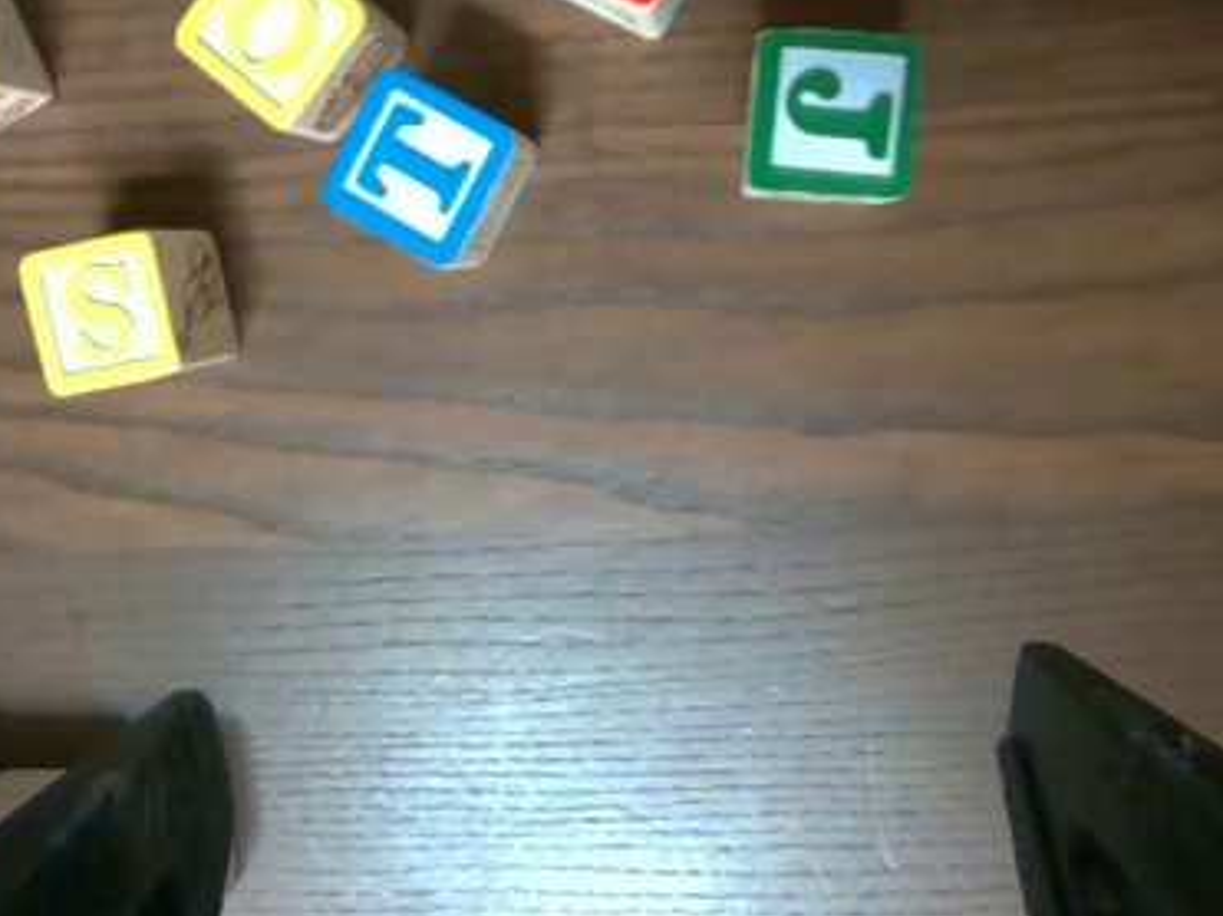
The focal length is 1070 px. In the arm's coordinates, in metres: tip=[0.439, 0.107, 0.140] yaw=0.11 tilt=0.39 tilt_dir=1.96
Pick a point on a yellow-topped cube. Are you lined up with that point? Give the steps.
Yellow-topped cube: at (120, 291)
Spot straight below the gripper: (657, 489)
Offset right in the image ≈ -0.109 m
Offset up in the image ≈ 0.043 m
Image right, in the arm's axes = (cos(yaw), sin(yaw)) = (cos(0.11), sin(0.11)) = (0.994, 0.110)
Image up, in the arm's axes = (-sin(yaw), cos(yaw)) = (-0.110, 0.994)
Move = offset right · image right + offset up · image up = -0.109 · (0.994, 0.110) + 0.043 · (-0.110, 0.994) = (-0.113, 0.031) m
Goal = tip + move = (0.439, 0.107) + (-0.113, 0.031) = (0.326, 0.138) m
Length of the move = √((-0.113)² + 0.031²) = 0.117 m
Lined up (within 0.02 m)? 0.117 ≥ 0.02, so no
